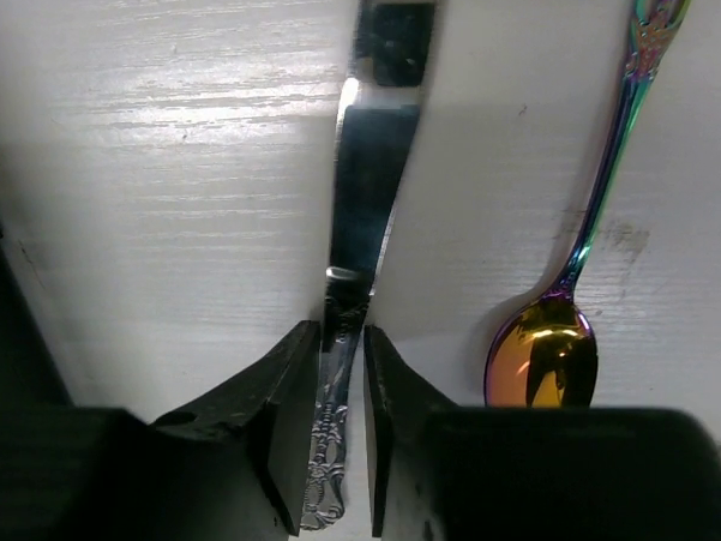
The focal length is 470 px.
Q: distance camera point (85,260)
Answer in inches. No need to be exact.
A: Roughly 6 inches from the viewpoint.
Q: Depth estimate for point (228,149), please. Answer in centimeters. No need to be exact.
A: 13 centimeters, roughly.
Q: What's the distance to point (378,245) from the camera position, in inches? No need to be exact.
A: It's about 5 inches away.
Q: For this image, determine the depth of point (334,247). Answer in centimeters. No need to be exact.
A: Roughly 14 centimeters.
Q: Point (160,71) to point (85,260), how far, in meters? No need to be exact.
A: About 0.06 meters, straight-line.
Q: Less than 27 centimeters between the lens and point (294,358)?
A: Yep
